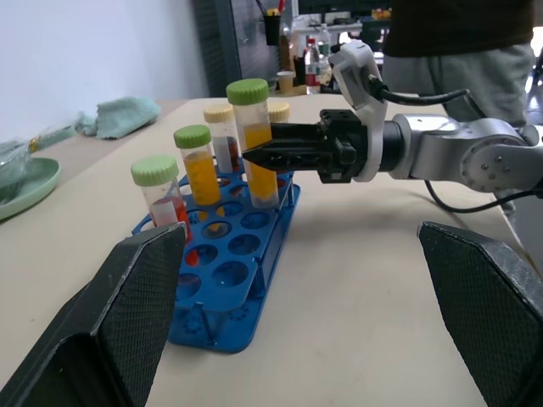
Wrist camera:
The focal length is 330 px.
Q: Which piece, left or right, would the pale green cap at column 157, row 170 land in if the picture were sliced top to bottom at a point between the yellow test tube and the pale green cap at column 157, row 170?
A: Left.
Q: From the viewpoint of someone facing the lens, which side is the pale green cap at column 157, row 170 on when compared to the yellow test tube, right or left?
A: Right.
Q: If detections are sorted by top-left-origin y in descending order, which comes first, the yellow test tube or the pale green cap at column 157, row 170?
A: The pale green cap.
